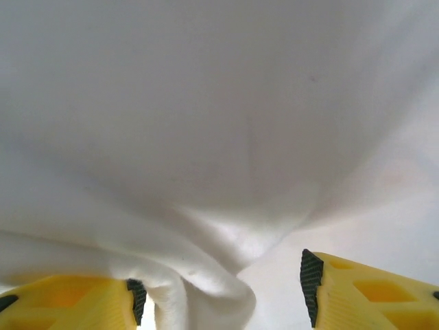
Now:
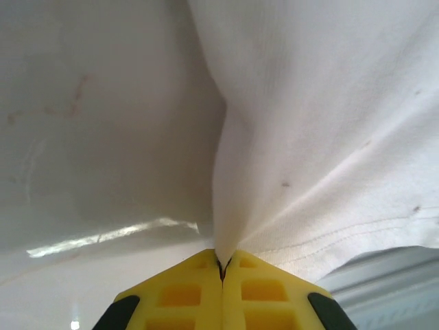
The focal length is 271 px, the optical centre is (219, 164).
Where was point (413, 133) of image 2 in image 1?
out of view
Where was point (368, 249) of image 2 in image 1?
out of view
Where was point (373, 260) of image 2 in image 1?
out of view
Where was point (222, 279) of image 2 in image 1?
on the gripper
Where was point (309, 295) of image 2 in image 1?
on the gripper
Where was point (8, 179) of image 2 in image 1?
out of view
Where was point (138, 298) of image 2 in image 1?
on the gripper
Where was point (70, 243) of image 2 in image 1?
out of view
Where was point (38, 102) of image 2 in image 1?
out of view
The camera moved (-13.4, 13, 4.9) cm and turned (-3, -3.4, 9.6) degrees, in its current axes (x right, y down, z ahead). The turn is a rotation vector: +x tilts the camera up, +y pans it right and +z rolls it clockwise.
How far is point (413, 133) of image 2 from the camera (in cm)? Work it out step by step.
Match in image 1: out of view, so can't triangulate
Depth by eye: about 10.1 cm
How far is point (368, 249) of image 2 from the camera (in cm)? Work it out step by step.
Match in image 1: out of view, so can't triangulate
Depth by eye: about 14.0 cm
